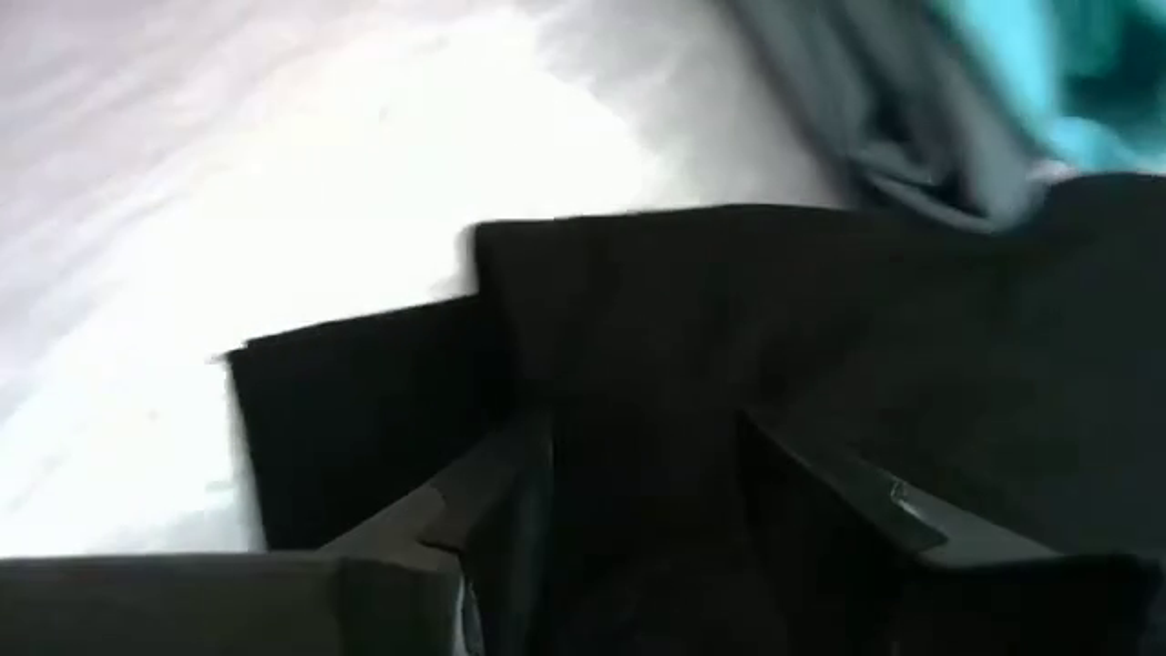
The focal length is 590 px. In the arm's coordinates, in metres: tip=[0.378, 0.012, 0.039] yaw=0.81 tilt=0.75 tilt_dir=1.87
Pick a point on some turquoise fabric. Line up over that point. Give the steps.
Turquoise fabric: at (1066, 53)
Where the gripper would land: (583, 450)
Offset right in the picture ≈ 0.101 m
Offset up in the picture ≈ 0.094 m
Picture right, in the arm's axes = (cos(yaw), sin(yaw)) = (cos(0.81), sin(0.81)) = (0.689, 0.724)
Picture up, in the arm's axes = (-sin(yaw), cos(yaw)) = (-0.724, 0.689)
Move = offset right × picture right + offset up × picture up = 0.101 × (0.689, 0.724) + 0.094 × (-0.724, 0.689) = (0.002, 0.138) m
New position = tip + move = (0.378, 0.012) + (0.002, 0.138) = (0.380, 0.150) m
Length of the move = √(0.002² + 0.138²) = 0.138 m
Lined up already (within 0.02 m)? 0.138 ≥ 0.02, so no
